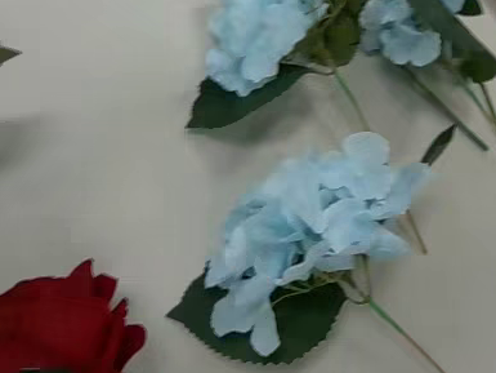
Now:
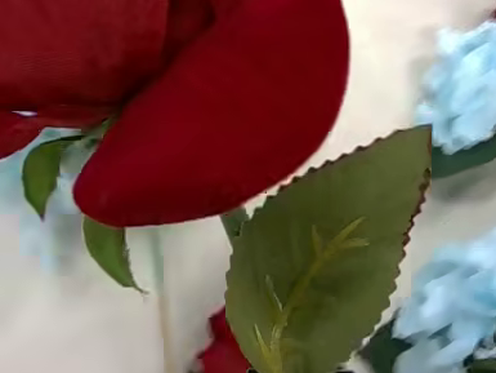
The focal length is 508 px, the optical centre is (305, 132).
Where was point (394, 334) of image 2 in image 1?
[207, 285]
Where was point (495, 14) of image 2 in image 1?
out of view
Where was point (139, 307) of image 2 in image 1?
out of view
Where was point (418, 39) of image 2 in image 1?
out of view
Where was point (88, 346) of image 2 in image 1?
out of view
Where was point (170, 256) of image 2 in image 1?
out of view
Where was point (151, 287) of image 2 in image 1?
out of view
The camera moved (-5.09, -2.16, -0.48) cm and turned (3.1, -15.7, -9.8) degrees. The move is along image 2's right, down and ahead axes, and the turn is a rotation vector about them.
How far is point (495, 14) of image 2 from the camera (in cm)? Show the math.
Same point in image 1: out of view, so can't triangulate
Depth by eye: about 50.3 cm
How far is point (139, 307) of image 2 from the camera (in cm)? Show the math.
Same point in image 1: out of view, so can't triangulate
Depth by eye: about 29.8 cm
